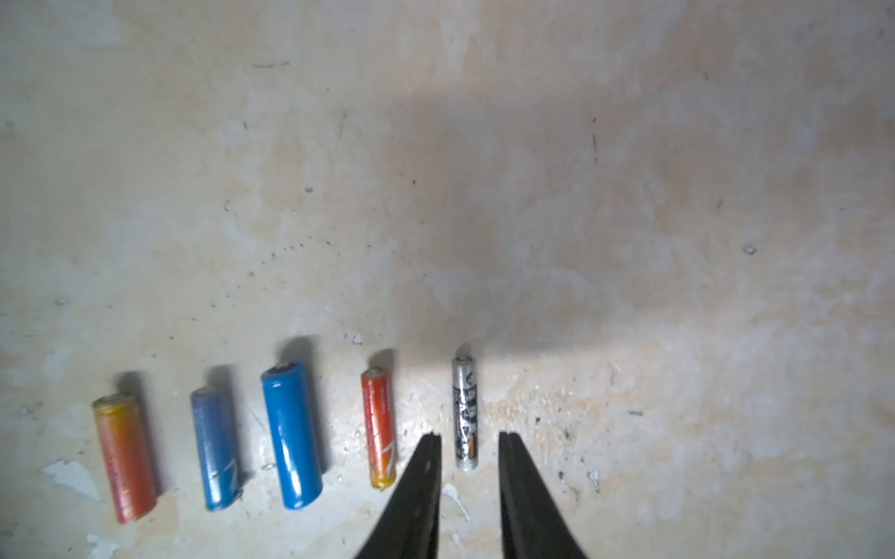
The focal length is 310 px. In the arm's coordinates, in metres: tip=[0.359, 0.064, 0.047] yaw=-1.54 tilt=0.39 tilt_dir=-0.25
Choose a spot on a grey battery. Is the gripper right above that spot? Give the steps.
Grey battery: pixel (464, 364)
Going straight down, the gripper lands at: (448, 399)
Offset right in the image: about 0.006 m
Offset up in the image: about 0.015 m
Image right, in the arm's axes = (cos(yaw), sin(yaw)) = (cos(-1.54), sin(-1.54)) = (0.031, -1.000)
Image up, in the arm's axes = (-sin(yaw), cos(yaw)) = (1.000, 0.031)
Move = offset right * image right + offset up * image up = 0.006 * (0.031, -1.000) + 0.015 * (1.000, 0.031) = (0.015, -0.006) m
New position = tip + move = (0.359, 0.064) + (0.015, -0.006) = (0.374, 0.058) m
Length of the move = sqrt(0.015^2 + (-0.006)^2) = 0.016 m
Lined up (within 0.02 m)? 0.016 < 0.02, so yes
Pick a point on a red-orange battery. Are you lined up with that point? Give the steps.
Red-orange battery: pixel (116, 410)
Going straight down, the gripper lands at: (448, 399)
Offset right in the image: about -0.115 m
Offset up in the image: about 0.007 m, after correcting for the viewing angle (in raw pixels, the point is below the landing spot)
Image right, in the arm's axes = (cos(yaw), sin(yaw)) = (cos(-1.54), sin(-1.54)) = (0.031, -1.000)
Image up, in the arm's axes = (-sin(yaw), cos(yaw)) = (1.000, 0.031)
Move = offset right * image right + offset up * image up = -0.115 * (0.031, -1.000) + 0.007 * (1.000, 0.031) = (0.003, 0.115) m
New position = tip + move = (0.359, 0.064) + (0.003, 0.115) = (0.362, 0.179) m
Length of the move = sqrt(0.003^2 + 0.115^2) = 0.115 m
Lined up (within 0.02 m)? 0.115 >= 0.02, so no
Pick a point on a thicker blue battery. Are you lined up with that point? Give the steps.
Thicker blue battery: pixel (284, 381)
Going straight down, the gripper lands at: (448, 399)
Offset right in the image: about -0.059 m
Offset up in the image: about 0.015 m
Image right, in the arm's axes = (cos(yaw), sin(yaw)) = (cos(-1.54), sin(-1.54)) = (0.031, -1.000)
Image up, in the arm's axes = (-sin(yaw), cos(yaw)) = (1.000, 0.031)
Move = offset right * image right + offset up * image up = -0.059 * (0.031, -1.000) + 0.015 * (1.000, 0.031) = (0.013, 0.059) m
New position = tip + move = (0.359, 0.064) + (0.013, 0.059) = (0.372, 0.123) m
Length of the move = sqrt(0.013^2 + 0.059^2) = 0.060 m
Lined up (within 0.02 m)? 0.060 >= 0.02, so no
